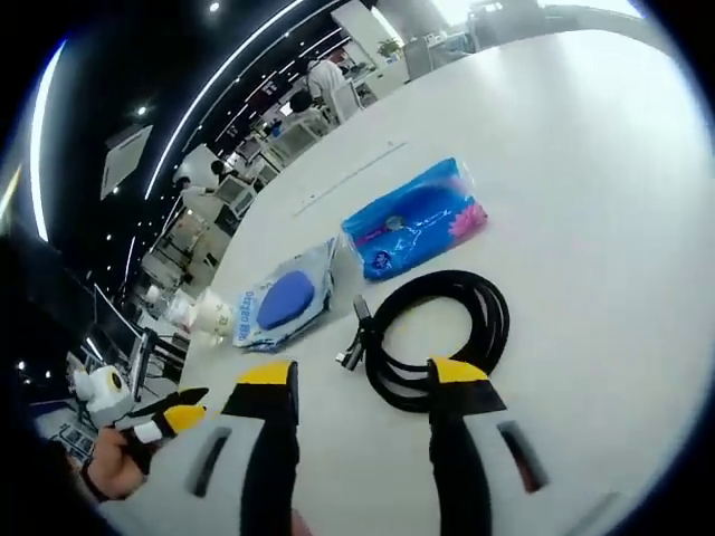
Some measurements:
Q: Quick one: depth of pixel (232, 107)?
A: It's roughly 3682 millimetres from the lens.
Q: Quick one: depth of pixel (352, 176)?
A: It's roughly 426 millimetres from the lens.
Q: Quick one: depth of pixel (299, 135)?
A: It's roughly 2049 millimetres from the lens.
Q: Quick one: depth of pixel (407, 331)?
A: It's roughly 178 millimetres from the lens.
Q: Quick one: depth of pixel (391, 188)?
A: It's roughly 316 millimetres from the lens.
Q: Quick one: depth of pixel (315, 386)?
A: It's roughly 197 millimetres from the lens.
